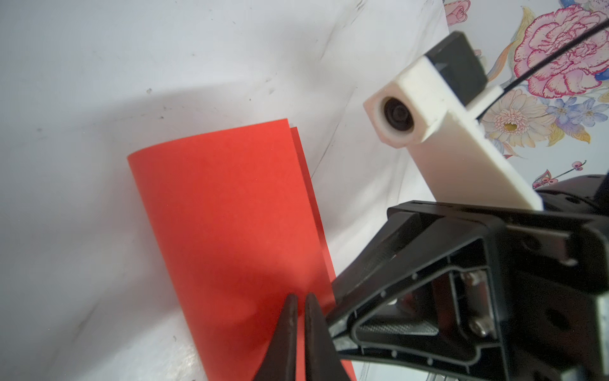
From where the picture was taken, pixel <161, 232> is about 90 mm away.
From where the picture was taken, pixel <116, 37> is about 107 mm away.
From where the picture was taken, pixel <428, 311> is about 110 mm away.
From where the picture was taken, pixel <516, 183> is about 94 mm away.
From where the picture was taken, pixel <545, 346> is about 84 mm away.
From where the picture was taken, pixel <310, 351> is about 65 mm away.
